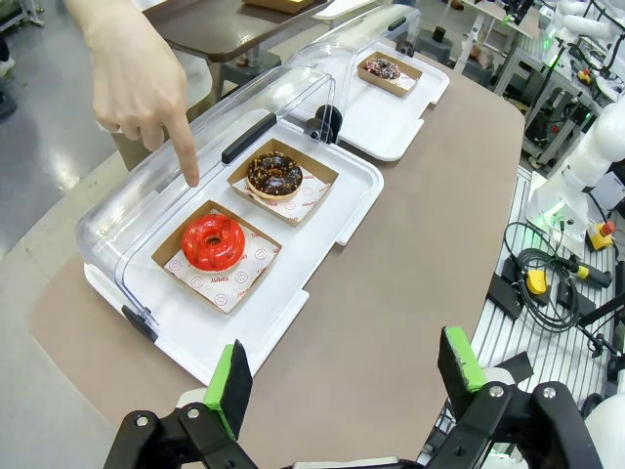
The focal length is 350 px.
Please report the distance between the lens and the point at x=368, y=174. In millimetres, please.
=> 621 millimetres.
I wonder if the point at x=433, y=18 is further away from the camera than the point at x=19, y=126. Write 1 for yes and 0 for no.
=> 1
The point at x=523, y=401 or the point at x=312, y=304, which one's closer?
=> The point at x=523, y=401.
